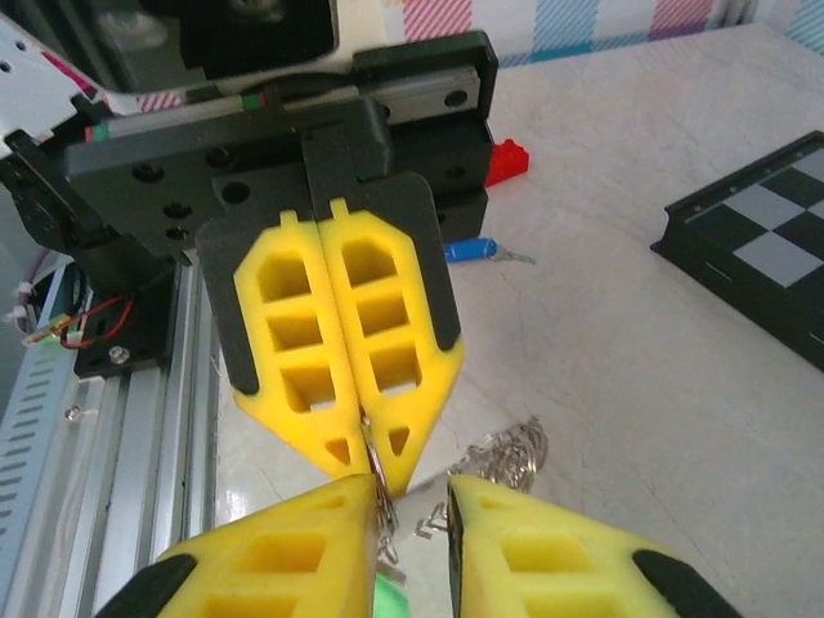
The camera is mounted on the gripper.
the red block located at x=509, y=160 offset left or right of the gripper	Right by 3.7 inches.
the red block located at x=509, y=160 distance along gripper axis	16.9 inches.
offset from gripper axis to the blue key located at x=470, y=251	Right by 2.0 inches; down by 2.7 inches.
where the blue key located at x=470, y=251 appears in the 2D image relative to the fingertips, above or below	Above.
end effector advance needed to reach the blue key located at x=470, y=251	13.1 inches.
